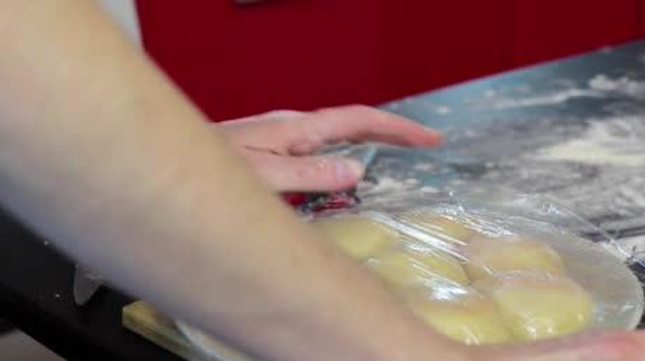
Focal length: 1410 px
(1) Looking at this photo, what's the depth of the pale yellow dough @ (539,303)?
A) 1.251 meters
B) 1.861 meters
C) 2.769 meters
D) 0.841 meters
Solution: D
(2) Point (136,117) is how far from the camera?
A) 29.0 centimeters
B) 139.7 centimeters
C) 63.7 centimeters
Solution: C
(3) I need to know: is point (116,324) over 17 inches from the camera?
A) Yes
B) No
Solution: A
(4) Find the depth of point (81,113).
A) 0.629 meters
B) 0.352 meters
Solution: A
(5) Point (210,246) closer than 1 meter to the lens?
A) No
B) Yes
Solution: B
